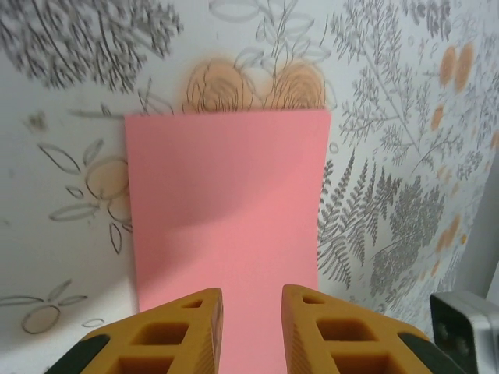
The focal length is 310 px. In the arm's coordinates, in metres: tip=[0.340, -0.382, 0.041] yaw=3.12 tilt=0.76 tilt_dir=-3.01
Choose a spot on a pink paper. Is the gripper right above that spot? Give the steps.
Pink paper: pixel (226, 183)
Going straight down, the gripper lands at: (199, 263)
Gap right in the picture: about 0.014 m
Gap up in the picture: about 0.028 m
Picture right, in the arm's axes = (cos(yaw), sin(yaw)) = (cos(3.12), sin(3.12)) = (-1.000, 0.022)
Picture up, in the arm's axes = (-sin(yaw), cos(yaw)) = (-0.022, -1.000)
Move = gap right * picture right + gap up * picture up = 0.014 * (-1.000, 0.022) + 0.028 * (-0.022, -1.000) = (-0.015, -0.028) m
Target = tip + move = (0.340, -0.382) + (-0.015, -0.028) = (0.325, -0.410) m
Distance to move = sqrt((-0.015)^2 + (-0.028)^2) = 0.032 m
Lined up (within 0.02 m)? 0.032 >= 0.02, so no
